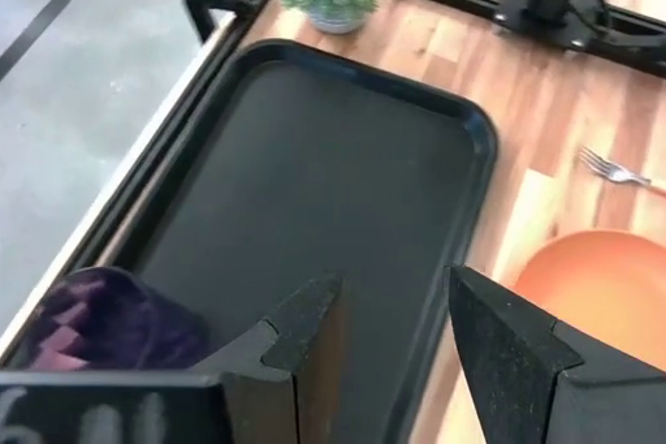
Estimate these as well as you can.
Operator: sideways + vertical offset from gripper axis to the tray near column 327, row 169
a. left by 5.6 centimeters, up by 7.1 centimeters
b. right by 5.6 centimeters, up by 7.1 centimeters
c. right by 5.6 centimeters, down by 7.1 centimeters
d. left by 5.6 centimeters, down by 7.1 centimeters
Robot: d. left by 5.6 centimeters, down by 7.1 centimeters
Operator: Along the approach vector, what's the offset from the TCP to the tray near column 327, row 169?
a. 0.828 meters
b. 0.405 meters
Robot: b. 0.405 meters
